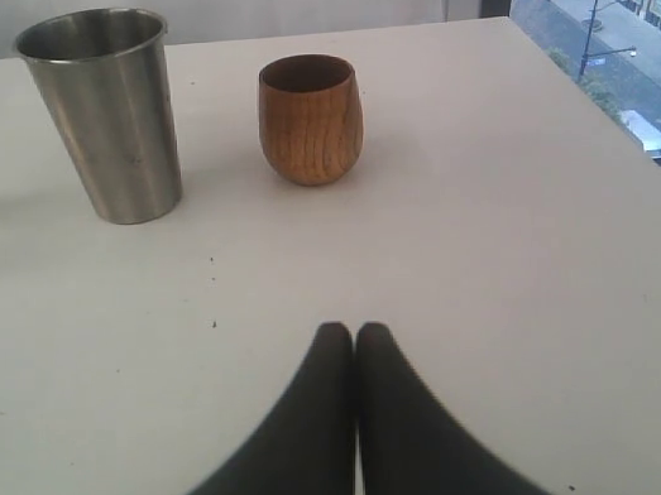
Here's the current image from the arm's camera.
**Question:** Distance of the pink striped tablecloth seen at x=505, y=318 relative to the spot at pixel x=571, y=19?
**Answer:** Can't see any pink striped tablecloth.

**Question:** If I'm looking through this camera, how far away is the steel tumbler?
**Answer:** ~385 mm.

**Question:** Find the brown cup and give the pixel.
**Answer:** x=310, y=121

